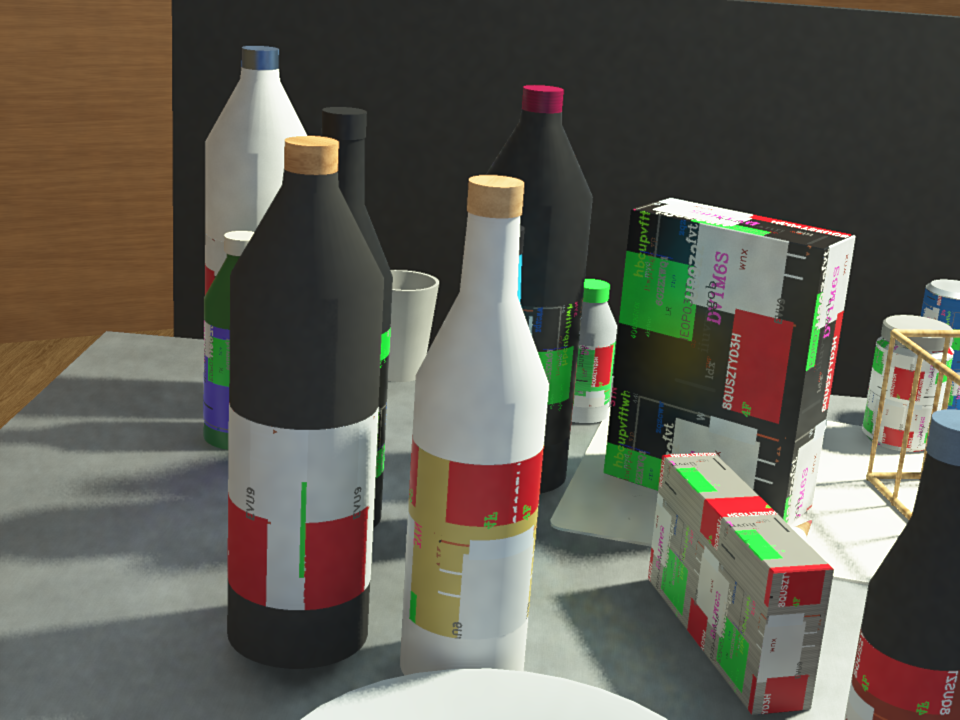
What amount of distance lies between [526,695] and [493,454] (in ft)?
0.47

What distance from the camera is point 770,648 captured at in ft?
2.66

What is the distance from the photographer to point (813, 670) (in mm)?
824

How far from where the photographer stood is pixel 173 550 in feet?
3.19

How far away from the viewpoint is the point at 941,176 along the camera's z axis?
1567 mm

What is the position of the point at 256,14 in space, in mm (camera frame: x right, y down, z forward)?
(-251, -388, 1566)

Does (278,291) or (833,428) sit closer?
(278,291)

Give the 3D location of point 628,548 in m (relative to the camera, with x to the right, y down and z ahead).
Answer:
(0.109, 0.138, 1.021)

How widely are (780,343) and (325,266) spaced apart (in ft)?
1.31

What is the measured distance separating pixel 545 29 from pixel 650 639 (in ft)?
2.79

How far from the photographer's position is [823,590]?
0.81 m

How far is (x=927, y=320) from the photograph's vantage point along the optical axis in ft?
4.06

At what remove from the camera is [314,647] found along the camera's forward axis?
836mm

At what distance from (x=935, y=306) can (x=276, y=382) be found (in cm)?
71.1

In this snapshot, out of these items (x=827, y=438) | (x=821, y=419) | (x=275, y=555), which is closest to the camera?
(x=275, y=555)

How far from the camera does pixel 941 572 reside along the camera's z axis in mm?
657

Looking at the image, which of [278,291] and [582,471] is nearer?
[278,291]
